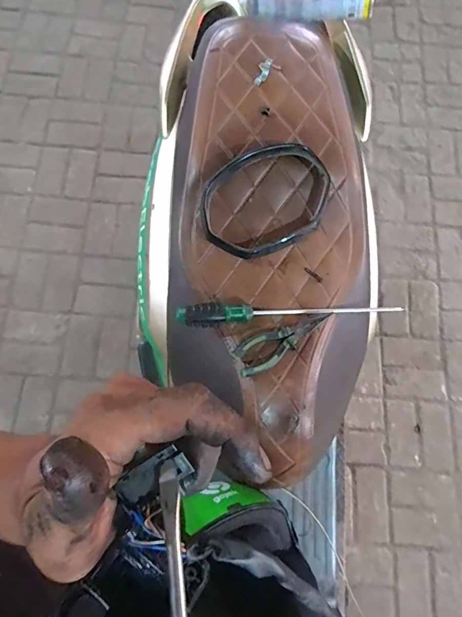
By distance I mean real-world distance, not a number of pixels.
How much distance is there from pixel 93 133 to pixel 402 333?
1.382 metres

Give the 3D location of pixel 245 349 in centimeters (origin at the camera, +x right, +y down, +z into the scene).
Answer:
(2.0, 5.6, 55.1)

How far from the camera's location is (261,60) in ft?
1.997

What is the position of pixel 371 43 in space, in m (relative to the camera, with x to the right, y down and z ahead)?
(0.613, -1.158, 1.695)

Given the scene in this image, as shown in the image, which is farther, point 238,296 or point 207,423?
point 238,296

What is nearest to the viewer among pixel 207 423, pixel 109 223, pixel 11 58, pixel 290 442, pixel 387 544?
pixel 207 423

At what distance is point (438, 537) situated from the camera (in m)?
1.205

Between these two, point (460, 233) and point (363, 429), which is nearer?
point (363, 429)

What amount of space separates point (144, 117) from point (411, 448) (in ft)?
4.919

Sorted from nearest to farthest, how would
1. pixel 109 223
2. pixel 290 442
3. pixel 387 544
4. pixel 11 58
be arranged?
pixel 290 442 → pixel 387 544 → pixel 109 223 → pixel 11 58

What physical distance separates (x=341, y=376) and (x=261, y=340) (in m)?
0.210

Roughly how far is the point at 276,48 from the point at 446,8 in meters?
1.728

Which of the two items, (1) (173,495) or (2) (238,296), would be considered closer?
(1) (173,495)

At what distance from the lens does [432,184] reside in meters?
1.500

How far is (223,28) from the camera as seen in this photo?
0.638 meters

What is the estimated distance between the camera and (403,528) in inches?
48.71

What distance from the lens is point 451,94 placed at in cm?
163.5

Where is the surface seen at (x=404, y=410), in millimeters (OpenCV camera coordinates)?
(562, 328, 1309)

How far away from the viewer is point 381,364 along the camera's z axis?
4.520ft

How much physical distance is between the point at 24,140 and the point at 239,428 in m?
1.714

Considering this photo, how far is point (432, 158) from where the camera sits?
61.18 inches

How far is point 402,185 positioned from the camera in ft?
5.008

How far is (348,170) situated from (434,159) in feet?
3.946
